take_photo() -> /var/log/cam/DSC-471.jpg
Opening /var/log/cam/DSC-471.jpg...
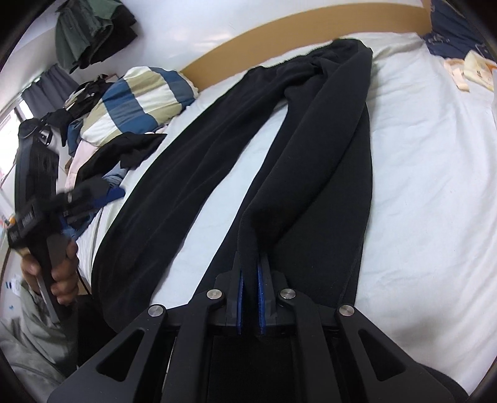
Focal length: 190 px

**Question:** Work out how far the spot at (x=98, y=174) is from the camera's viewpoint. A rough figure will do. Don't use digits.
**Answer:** Twenty inches.

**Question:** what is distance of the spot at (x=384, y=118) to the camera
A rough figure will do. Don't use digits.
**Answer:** Six inches.

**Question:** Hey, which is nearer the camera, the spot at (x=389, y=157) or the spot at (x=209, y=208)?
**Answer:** The spot at (x=389, y=157).

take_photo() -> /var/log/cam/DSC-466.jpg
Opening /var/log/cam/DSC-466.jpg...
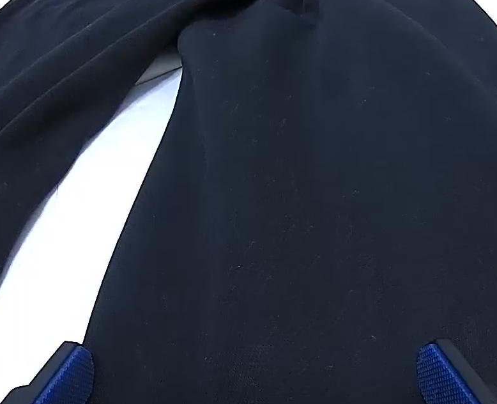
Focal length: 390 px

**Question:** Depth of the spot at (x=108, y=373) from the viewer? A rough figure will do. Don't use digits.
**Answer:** Four inches.

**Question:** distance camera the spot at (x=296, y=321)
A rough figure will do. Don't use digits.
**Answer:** Five inches.

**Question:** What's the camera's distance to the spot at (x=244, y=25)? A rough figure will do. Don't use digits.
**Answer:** Nine inches.

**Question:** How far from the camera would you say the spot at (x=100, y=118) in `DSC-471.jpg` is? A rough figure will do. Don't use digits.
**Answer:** Twenty-four inches.

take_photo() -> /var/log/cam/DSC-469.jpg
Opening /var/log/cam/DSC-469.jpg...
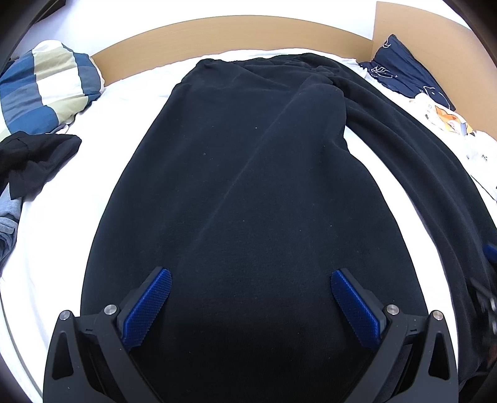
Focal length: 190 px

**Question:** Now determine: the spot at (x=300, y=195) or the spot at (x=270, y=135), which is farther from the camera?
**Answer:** The spot at (x=270, y=135).

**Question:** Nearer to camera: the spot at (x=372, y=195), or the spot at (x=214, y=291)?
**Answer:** The spot at (x=214, y=291).

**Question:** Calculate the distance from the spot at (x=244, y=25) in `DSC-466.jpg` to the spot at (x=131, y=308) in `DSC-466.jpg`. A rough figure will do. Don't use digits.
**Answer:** Seven inches.

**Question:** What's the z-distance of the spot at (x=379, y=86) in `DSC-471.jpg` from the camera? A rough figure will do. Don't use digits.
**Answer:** Eight inches.

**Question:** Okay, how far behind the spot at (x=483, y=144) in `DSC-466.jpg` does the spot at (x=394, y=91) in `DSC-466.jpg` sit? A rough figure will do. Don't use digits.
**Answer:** One inch.

